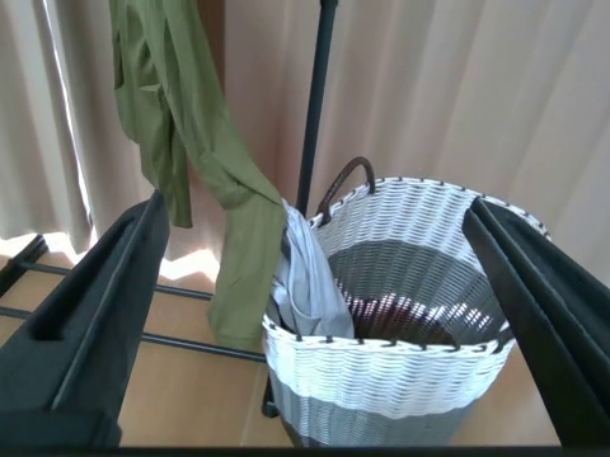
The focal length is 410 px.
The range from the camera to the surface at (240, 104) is 86.0 centimeters.
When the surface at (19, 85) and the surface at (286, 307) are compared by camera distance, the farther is the surface at (19, 85).
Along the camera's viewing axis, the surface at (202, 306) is 98.2 centimeters out.
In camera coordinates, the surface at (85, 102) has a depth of 88.7 centimeters.
